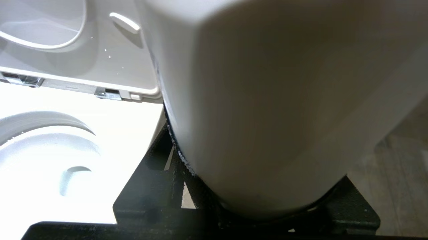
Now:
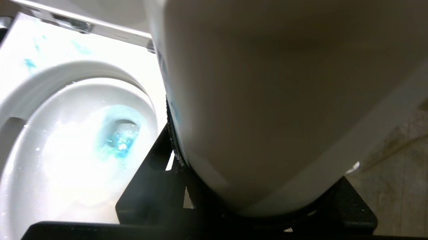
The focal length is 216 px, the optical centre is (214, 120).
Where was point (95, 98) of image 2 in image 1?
[46, 148]
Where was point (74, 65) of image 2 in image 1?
[23, 116]
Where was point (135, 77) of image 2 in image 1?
[84, 121]
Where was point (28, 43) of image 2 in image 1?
out of view
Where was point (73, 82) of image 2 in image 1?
[22, 132]
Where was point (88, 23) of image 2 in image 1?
[39, 78]
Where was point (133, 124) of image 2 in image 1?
[89, 171]
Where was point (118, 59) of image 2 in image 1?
[68, 107]
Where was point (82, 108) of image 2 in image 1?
[30, 160]
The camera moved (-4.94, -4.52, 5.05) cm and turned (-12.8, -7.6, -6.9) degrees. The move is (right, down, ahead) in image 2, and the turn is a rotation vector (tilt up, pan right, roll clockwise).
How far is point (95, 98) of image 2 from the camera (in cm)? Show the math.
In image 1: (46, 148)
Lens distortion: small
With the camera's turn undone = (46, 148) rotated by (12.8, 7.6, 6.9) degrees = (88, 82)
Shift in y = 82 − 98 = -16 px
Pixels from centre = 82 − 120 = -38 px
Depth = (focal length × move down − pixels from centre × move ahead) / shift = (216 × (-4.52) − (-38) × 5.05) / (-16) = (-976.32 − (-191.9)) / (-16) = -784.42 / (-16) = 49.0 cm
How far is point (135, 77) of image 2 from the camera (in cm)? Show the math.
In image 1: (84, 121)
Lens distortion: small
With the camera's turn undone = (84, 121) rotated by (12.8, 7.6, 6.9) degrees = (121, 60)
Shift in y = 60 − 77 = -17 px
Pixels from centre = 60 − 120 = -60 px
Depth = (focal length × move down − pixels from centre × move ahead) / shift = (216 × (-4.52) − (-60) × 5.05) / (-17) = (-976.32 − (-303)) / (-17) = -673.32 / (-17) = 39.6 cm
